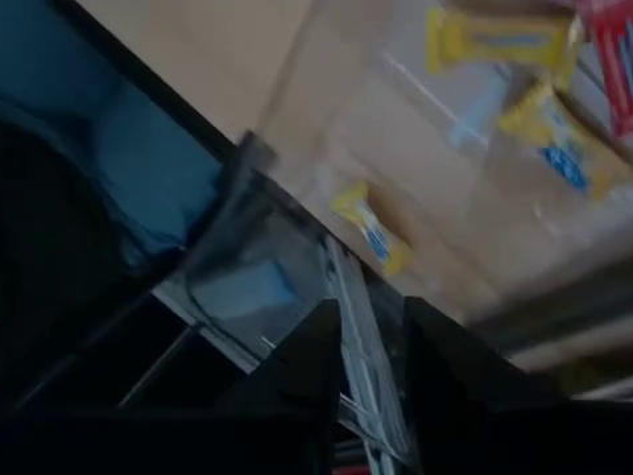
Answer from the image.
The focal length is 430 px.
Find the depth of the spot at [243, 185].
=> Somewhere near 28.8 centimetres.
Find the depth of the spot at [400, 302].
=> Somewhere near 29.5 centimetres.
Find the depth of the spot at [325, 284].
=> Somewhere near 28.5 centimetres.
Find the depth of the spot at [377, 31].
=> Somewhere near 19.9 centimetres.
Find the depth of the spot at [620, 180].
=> Somewhere near 18.7 centimetres.
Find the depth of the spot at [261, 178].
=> Somewhere near 28.1 centimetres.
